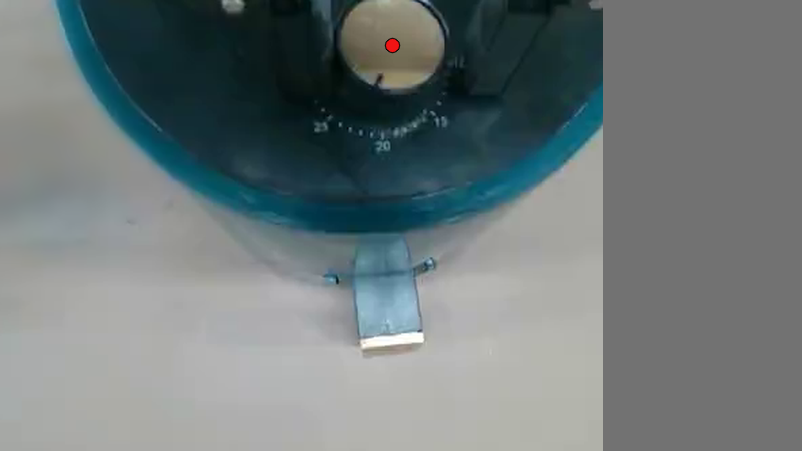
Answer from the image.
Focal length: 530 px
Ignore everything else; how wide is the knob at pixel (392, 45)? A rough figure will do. roughly 3 cm
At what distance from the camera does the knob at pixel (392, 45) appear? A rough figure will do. roughly 15 cm
